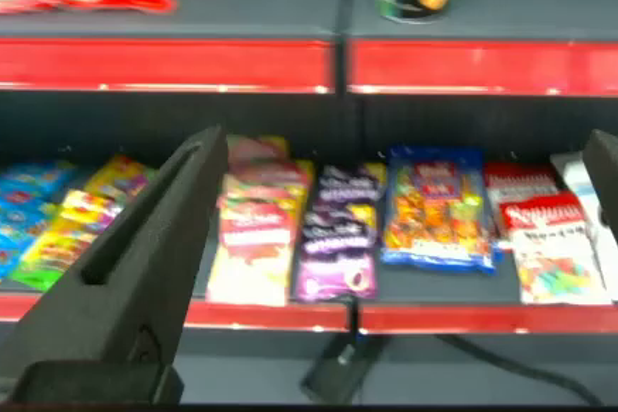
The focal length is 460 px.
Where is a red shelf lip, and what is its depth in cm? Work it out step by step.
Location: (441, 67)
Edge pixels: (587, 95), (588, 43)
Size in the image = √((588 - 587)² + (95 - 43)²) = 52 px
True size ≈ 3.9 cm
Depth = focal length · true size / size in the image = 460 · 3.9 / 52 = 34.5 cm
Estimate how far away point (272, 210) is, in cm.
70.0
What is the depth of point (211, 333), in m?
0.96
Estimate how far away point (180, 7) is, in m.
0.39
